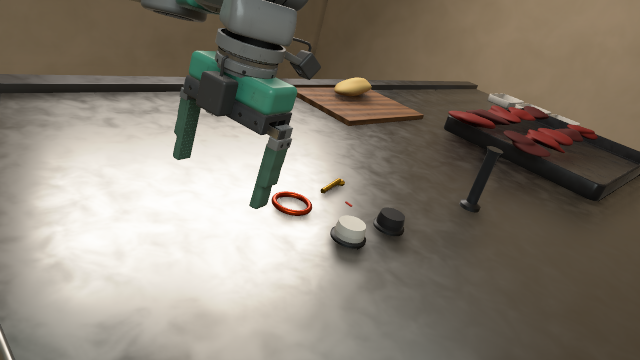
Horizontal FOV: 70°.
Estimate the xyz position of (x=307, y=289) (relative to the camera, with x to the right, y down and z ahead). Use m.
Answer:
(-0.020, 0.176, 0.733)

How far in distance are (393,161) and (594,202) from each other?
0.685 meters

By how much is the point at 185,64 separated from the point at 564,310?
410.6cm

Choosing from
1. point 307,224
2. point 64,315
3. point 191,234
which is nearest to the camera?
point 64,315

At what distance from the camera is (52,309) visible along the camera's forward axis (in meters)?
0.576

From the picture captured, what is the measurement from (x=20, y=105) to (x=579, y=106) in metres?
3.672

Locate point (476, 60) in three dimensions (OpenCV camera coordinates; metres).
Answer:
(1.384, -1.057, 4.042)

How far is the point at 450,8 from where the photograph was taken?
4142 millimetres

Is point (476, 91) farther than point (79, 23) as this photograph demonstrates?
No

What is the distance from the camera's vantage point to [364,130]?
1.541m

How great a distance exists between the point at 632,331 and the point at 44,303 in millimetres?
983

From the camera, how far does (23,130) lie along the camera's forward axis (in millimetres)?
965

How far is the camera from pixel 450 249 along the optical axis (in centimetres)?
96.3

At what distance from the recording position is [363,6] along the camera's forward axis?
481.2cm

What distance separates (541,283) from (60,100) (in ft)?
3.926

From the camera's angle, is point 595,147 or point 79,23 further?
point 79,23

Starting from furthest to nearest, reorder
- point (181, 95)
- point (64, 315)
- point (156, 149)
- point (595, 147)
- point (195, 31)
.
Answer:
point (195, 31) → point (595, 147) → point (156, 149) → point (64, 315) → point (181, 95)

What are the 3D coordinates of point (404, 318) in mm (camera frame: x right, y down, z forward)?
(135, 221, 728)

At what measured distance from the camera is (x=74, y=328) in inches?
22.01

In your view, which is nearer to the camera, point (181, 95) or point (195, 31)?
point (181, 95)

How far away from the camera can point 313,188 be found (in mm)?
1059

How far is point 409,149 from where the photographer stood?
4.855 feet

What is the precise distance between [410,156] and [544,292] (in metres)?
0.619
